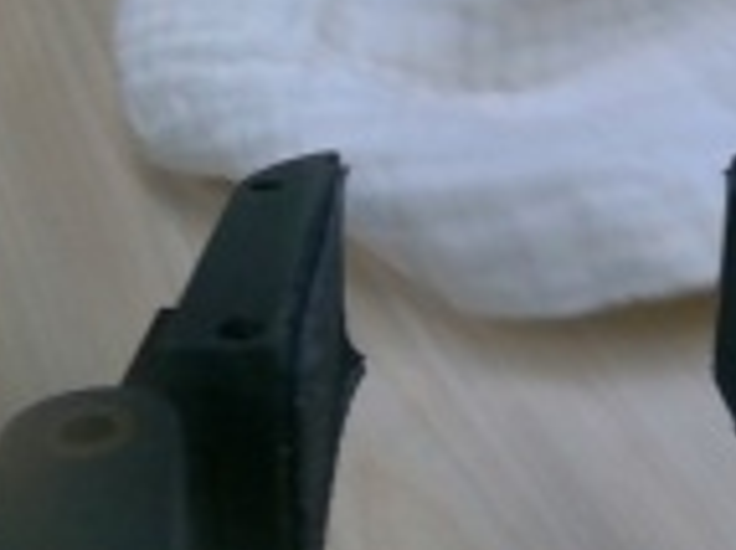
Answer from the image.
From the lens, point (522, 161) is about 18.6 cm away.
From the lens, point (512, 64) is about 19.8 cm away.
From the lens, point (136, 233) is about 19.8 cm away.
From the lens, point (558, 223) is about 17.9 cm away.
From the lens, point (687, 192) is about 17.5 cm away.
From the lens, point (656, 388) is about 16.3 cm away.
